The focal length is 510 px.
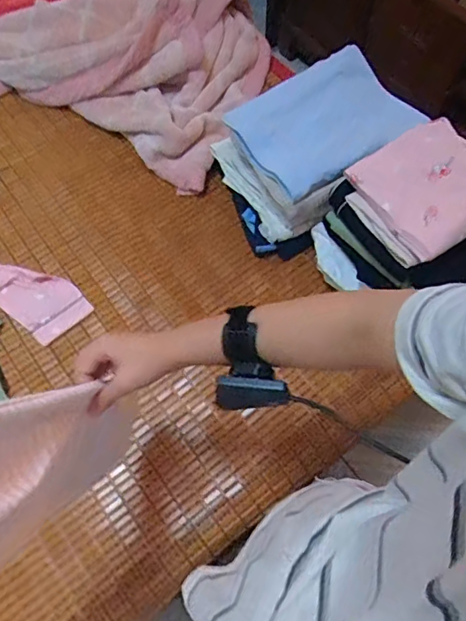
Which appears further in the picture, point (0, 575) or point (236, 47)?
point (236, 47)

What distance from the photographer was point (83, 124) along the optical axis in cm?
115.5

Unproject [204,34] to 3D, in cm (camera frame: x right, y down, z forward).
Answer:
(-6.3, -62.4, 113.0)

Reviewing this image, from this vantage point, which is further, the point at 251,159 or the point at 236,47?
the point at 236,47

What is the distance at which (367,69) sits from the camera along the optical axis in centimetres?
97.6

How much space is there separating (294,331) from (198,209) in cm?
63.4

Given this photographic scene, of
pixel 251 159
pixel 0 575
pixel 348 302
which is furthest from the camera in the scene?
pixel 251 159

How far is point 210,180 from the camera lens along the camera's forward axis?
1056 mm

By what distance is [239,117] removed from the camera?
939 mm

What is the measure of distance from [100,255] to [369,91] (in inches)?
24.51

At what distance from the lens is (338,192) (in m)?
0.856

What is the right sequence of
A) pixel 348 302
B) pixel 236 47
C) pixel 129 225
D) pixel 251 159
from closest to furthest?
pixel 348 302, pixel 251 159, pixel 129 225, pixel 236 47

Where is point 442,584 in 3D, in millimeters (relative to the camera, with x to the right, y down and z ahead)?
(87, 113, 212)

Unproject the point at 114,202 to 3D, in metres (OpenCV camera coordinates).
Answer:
(-0.246, -0.226, 1.070)

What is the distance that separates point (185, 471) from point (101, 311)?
0.330 m

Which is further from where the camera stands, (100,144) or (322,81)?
(100,144)

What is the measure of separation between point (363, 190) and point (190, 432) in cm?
48.9

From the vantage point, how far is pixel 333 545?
0.368m

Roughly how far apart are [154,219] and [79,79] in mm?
386

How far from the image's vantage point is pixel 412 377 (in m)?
0.358

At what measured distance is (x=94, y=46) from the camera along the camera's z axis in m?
1.109

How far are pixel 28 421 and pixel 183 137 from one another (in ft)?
2.513

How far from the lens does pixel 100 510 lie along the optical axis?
2.711 ft
